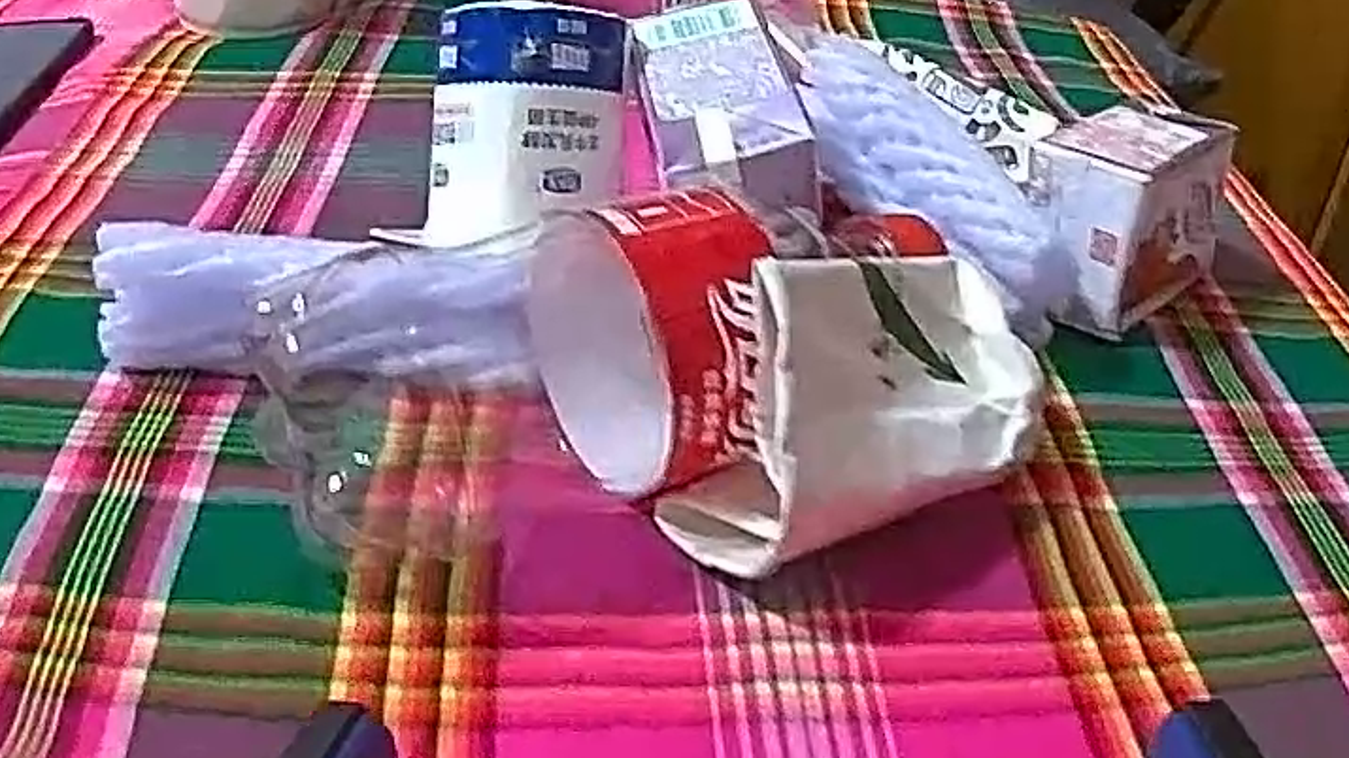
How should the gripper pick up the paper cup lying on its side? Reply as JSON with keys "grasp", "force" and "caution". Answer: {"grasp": "pinch the cup wall at the open rim, one finger inside and one outside", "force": "light", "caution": "the crumpled carton is resting against it and may shift, so lift slowly"}
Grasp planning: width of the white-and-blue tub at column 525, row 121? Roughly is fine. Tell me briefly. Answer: Around 5 cm across.
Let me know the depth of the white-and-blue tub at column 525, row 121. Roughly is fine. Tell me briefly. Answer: That's 27 cm.
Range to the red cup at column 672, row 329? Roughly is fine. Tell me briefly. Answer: I'd estimate 21 cm.
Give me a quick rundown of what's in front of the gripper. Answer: A pile of mostly packaging sits on a bright plaid cloth in pink, green and orange stripes. At the front there's a tipped-over paper cup, a crumpled white carton and some clear plastic, with fluffy pale bundles on both sides. Behind them are a blue-topped white cylindrical container and a couple of small boxes.
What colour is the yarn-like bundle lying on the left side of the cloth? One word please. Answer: Lavender
